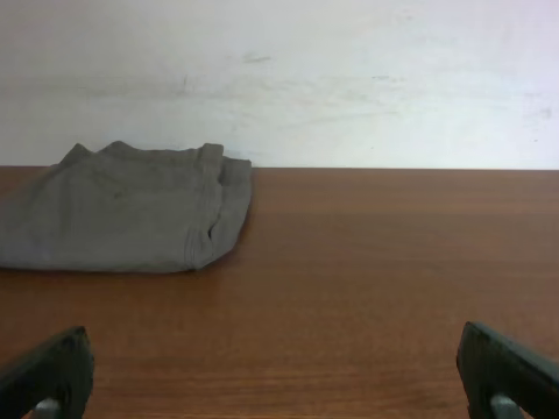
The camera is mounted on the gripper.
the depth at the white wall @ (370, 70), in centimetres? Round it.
The depth is 56cm.
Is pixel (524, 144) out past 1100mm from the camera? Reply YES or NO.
NO
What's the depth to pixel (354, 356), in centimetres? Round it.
Somewhere near 30cm.
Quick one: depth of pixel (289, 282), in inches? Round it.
Depth: 15in.
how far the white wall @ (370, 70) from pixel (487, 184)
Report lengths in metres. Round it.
It comes to 0.25m.
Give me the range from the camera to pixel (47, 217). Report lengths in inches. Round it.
About 17in.
